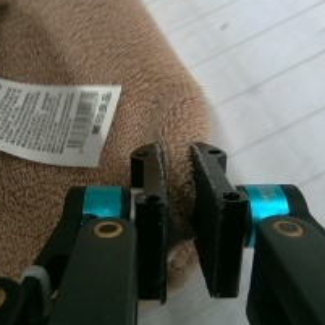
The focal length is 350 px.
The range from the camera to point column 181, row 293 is 101 mm.
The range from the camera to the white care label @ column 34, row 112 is 114 mm.
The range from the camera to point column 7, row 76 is 126 mm.
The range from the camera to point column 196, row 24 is 140 mm.
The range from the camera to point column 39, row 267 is 63 mm.
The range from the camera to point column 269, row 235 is 67 mm.
